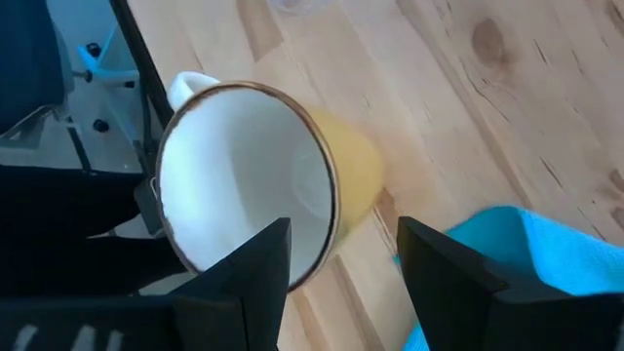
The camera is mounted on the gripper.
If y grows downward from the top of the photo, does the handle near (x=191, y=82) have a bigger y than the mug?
no

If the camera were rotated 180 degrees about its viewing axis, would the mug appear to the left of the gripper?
no

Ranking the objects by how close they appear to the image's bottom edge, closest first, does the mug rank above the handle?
yes

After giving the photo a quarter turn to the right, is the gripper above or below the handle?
below

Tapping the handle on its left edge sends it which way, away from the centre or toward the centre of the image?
toward the centre

